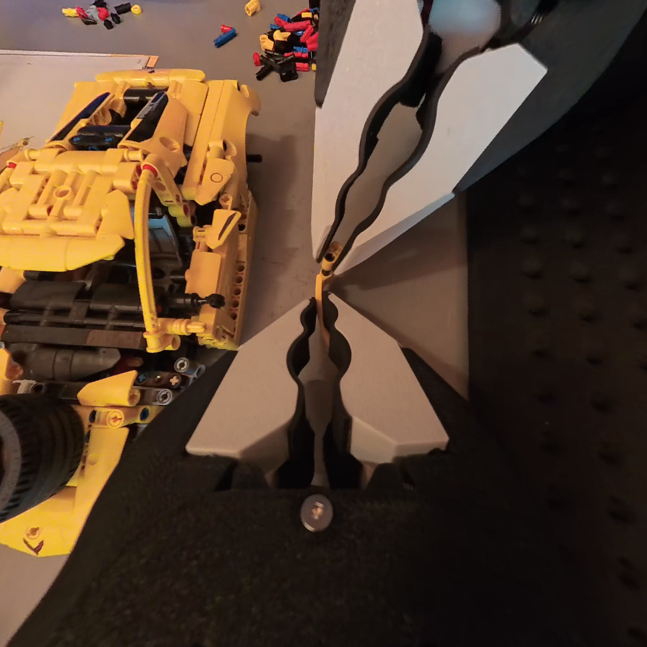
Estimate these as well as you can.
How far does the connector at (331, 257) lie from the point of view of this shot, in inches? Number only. 5.8
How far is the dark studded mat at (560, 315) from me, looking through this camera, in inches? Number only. 5.5
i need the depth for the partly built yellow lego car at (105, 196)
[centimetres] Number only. 11.5
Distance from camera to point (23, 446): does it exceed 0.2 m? No
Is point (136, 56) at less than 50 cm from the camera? Yes
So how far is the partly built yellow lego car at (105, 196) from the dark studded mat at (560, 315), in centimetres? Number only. 22.0
